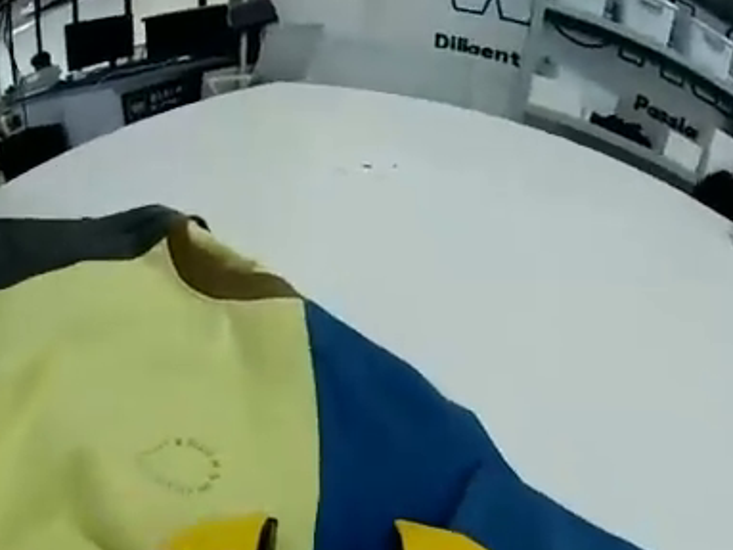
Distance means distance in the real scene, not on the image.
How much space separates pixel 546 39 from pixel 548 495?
2617mm

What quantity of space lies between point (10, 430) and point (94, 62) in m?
2.994

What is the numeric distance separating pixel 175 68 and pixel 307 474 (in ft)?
7.866

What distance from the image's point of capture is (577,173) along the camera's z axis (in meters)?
0.583

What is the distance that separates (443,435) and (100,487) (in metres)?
0.141

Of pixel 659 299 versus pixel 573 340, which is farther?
pixel 659 299

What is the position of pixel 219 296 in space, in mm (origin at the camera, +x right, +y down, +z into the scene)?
(-79, 10, 208)

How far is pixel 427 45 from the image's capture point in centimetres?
226.4

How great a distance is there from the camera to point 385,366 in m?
0.178

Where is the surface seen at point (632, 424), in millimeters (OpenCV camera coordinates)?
(151, 75, 179)

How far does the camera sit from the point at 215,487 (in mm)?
127

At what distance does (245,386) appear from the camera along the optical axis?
16.7 cm

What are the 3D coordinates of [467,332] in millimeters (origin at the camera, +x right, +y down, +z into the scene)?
(58, 31, 225)

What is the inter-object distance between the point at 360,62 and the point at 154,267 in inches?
39.79

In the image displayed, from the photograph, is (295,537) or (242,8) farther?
(242,8)

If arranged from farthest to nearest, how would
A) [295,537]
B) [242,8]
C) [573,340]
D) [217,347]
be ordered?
[242,8] → [573,340] → [217,347] → [295,537]

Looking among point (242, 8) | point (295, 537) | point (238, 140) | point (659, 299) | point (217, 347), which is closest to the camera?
point (295, 537)

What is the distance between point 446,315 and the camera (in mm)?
235

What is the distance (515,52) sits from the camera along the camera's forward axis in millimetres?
2113

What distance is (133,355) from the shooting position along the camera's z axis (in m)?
0.174

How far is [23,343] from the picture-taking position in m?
0.169

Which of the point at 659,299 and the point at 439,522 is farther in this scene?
the point at 659,299

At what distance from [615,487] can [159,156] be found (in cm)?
53.8
